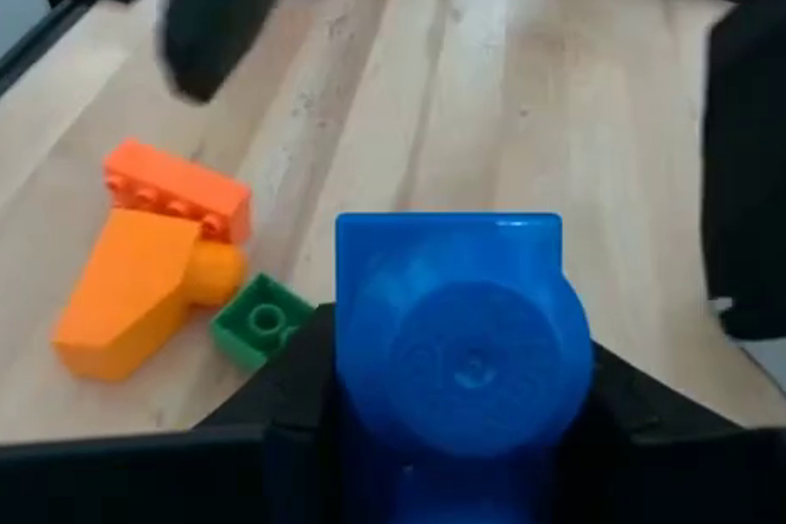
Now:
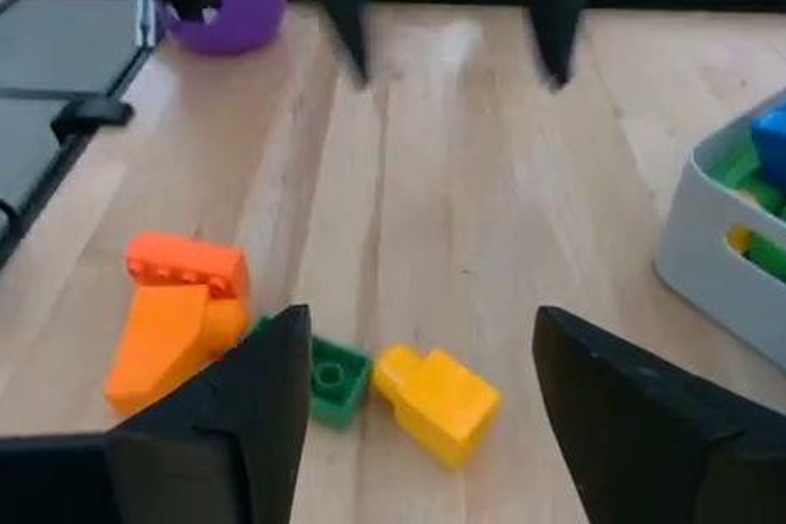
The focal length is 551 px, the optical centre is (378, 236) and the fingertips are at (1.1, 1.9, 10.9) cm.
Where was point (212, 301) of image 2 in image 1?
[203, 243]
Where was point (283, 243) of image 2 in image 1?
[297, 188]
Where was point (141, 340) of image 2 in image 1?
[109, 275]
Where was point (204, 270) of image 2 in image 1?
[198, 202]
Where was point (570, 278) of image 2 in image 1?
[617, 295]
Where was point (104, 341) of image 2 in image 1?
[62, 264]
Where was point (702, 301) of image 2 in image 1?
[761, 351]
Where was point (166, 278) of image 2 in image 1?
[151, 203]
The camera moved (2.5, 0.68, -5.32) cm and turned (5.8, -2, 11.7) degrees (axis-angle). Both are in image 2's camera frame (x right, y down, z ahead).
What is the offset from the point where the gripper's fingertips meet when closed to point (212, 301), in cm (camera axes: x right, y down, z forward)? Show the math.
Same point in image 1: (203, 243)
Lens distortion: small
Without the rotation = (203, 243) rotated by (-5.8, 2, -11.7) degrees = (233, 332)
Shift in y = 332 - 301 = 31 px
Pixels from centre = 332 - 236 = 96 px
Depth = (focal length * move down - pixels from centre * move ahead) / shift = (551 * 0.68 - 96 * (-5.32)) / 31 = (374.68 - (-510.72)) / 31 = 885.4 / 31 = 28.6 cm
Right of the camera = (x - centre x) * depth / focal length = (212 - 378) * 28.6 / 551 = -8.6 cm
Down from the camera = (y - centre y) * depth / focal length = (301 - 236) * 28.6 / 551 = 3.4 cm
From the fingertips = (right, down, depth) - fingertips = (-8.6, 3.4, 28.6) - (1.1, 1.9, 10.9) = (-9.7, 1.5, 17.7) cm
Between the fingers? no
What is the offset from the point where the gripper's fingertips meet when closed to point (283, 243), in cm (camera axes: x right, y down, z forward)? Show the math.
Same point in image 1: (297, 188)
Lens distortion: small
Without the rotation = (297, 188) rotated by (-5.8, 2, -11.7) degrees = (314, 259)
Shift in x = 314 - 283 = 31 px
Pixels from centre = 314 - 378 = -64 px
Depth = (focal length * move right - pixels from centre * move ahead) / shift = (551 * 2.5 - (-64) * (-5.32)) / 31 = (1377.5 - 340.48) / 31 = 1037.02 / 31 = 33.5 cm
Right of the camera = (x - centre x) * depth / focal length = (283 - 378) * 33.5 / 551 = -5.8 cm
Down from the camera = (y - centre y) * depth / focal length = (243 - 236) * 33.5 / 551 = 0.4 cm
From the fingertips = (right, down, depth) - fingertips = (-5.8, 0.4, 33.5) - (1.1, 1.9, 10.9) = (-6.9, -1.5, 22.6) cm
Between the fingers? no
